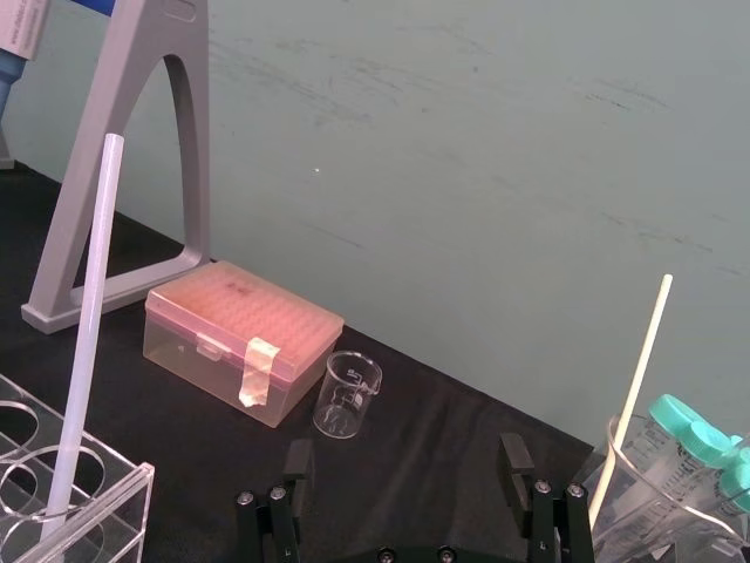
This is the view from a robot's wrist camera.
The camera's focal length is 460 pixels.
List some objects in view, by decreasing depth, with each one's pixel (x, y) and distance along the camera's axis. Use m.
1. gray pipette stand: [6, 161]; 0.503 m
2. small glass beaker: [352, 379]; 0.336 m
3. pink pipette tip box: [246, 340]; 0.291 m
4. gray pipette stand: [141, 33]; 0.277 m

